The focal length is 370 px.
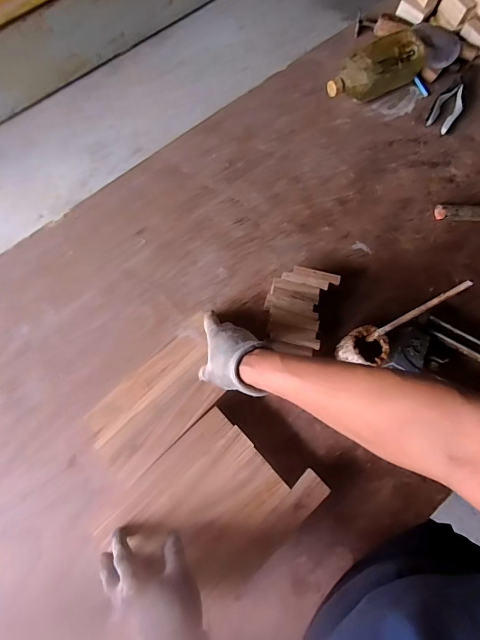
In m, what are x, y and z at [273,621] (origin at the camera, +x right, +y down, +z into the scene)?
(0.049, 0.441, 0.534)

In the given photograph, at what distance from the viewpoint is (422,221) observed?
0.721 m

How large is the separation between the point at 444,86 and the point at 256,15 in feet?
4.497

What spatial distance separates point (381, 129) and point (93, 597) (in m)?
0.994

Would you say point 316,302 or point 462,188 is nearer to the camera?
point 316,302

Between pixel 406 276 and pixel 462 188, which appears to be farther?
pixel 462 188

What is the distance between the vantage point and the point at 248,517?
543 millimetres

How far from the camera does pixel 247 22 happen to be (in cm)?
172.5

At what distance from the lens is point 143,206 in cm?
69.4

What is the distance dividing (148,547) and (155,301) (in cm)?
38.8

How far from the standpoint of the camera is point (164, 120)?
1.654 metres

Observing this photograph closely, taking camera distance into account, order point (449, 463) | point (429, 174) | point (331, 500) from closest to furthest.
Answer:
1. point (449, 463)
2. point (331, 500)
3. point (429, 174)

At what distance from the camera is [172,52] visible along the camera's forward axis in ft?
5.634

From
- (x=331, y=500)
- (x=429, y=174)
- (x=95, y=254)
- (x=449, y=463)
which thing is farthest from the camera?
(x=429, y=174)

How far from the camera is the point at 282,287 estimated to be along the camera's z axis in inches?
25.05

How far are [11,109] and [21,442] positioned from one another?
5.064ft

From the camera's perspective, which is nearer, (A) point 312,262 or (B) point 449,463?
(B) point 449,463

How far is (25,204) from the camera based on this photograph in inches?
58.79

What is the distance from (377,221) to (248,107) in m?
0.359

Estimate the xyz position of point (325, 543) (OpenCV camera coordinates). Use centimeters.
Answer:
(13.3, 34.8, 57.0)

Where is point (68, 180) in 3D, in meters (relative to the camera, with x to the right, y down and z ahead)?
(-0.723, -0.588, 1.540)

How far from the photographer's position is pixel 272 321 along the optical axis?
637mm

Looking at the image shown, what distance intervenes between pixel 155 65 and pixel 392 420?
1947 millimetres
